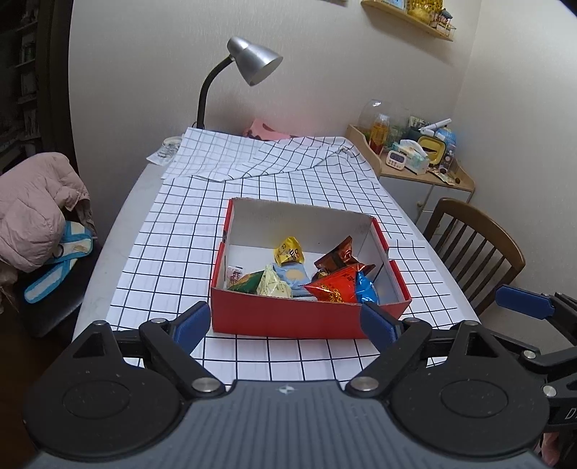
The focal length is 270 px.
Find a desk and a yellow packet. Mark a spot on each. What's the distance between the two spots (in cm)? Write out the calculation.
Desk: pixel (119, 224), depth ≈ 51.8 cm
Yellow packet: pixel (288, 250), depth ≈ 49.5 cm
Gap across the image ≈ 37.8 cm
Depth gap = 51.8 − 49.5 = 2.3 cm
Straight-line distance = √(gap across the image² + depth gap²) = √(37.8² + 2.3²) = 37.9 cm
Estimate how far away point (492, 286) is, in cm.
87.7
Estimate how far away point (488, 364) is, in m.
0.06
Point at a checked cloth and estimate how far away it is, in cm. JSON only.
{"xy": [173, 253], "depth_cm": 48.7}
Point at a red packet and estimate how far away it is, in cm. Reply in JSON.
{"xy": [333, 286], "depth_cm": 39.4}
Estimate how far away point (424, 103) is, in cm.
108.0
